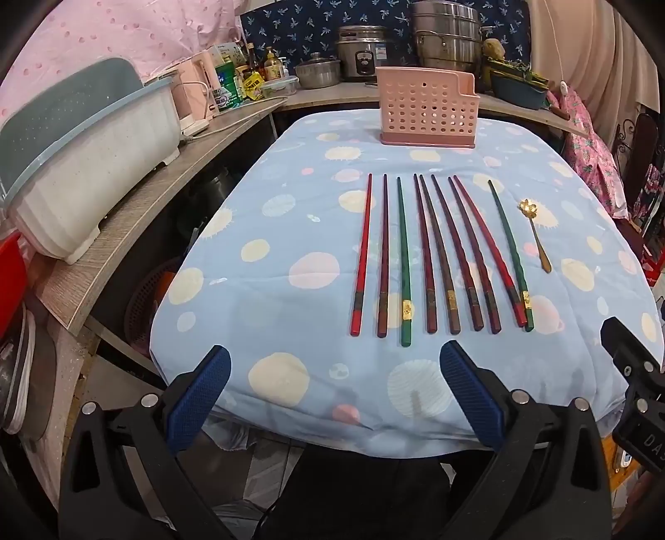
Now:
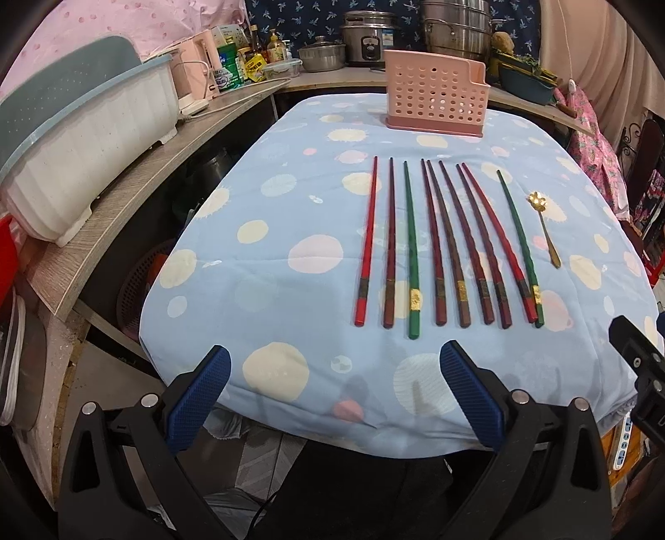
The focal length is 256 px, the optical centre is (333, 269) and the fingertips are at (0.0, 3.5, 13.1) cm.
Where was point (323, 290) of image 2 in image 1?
[321, 303]
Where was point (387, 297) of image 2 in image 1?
[381, 308]
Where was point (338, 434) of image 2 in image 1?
[337, 436]
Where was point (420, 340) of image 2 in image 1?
[412, 348]
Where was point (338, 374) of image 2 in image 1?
[336, 380]
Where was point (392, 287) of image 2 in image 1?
[386, 299]
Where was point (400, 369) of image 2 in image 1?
[393, 375]
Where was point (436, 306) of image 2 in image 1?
[427, 315]
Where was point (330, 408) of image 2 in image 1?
[329, 412]
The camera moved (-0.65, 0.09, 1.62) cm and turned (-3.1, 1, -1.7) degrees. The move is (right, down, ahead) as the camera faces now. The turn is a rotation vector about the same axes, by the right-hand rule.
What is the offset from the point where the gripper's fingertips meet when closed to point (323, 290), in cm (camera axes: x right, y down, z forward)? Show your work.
In image 1: (321, 303)
Lens distortion: small
Without the rotation = (321, 303) rotated by (3.1, -1, 1.7) degrees = (316, 289)
Shift in x = 316 - 323 = -7 px, too small to triangulate
Estimated depth ≈ 20.4 cm
Right of the camera = (x - centre x) * depth / focal length = (323 - 333) * 20.4 / 256 = -0.8 cm
Down from the camera = (y - centre y) * depth / focal length = (290 - 269) * 20.4 / 256 = 1.7 cm
From the fingertips = (right, down, depth) - fingertips = (-0.8, 1.7, 20.4) - (0.0, 3.5, 13.1) = (-0.8, -1.8, 7.3) cm
Between the fingers? no
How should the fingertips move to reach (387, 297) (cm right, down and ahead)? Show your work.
In image 1: (381, 308)
Lens distortion: small
Without the rotation = (381, 308) rotated by (3.1, -1, 1.7) degrees = (375, 295)
Shift in x = 375 - 387 = -12 px
Pixels from centre = 375 - 333 = 42 px
Depth = (focal length * move right - pixels from centre * move ahead) / shift = (256 * (-0.65) - 42 * 1.62) / (-12) = (-166.4 - 68.04) / (-12) = -234.44 / (-12) = 19.5 cm
Right of the camera ≈ 4.3 cm
Down from the camera ≈ 2.2 cm
From the fingertips = (right, down, depth) - fingertips = (4.3, 2.2, 19.5) - (0.0, 3.5, 13.1) = (4.3, -1.3, 6.4) cm
Between the fingers? no
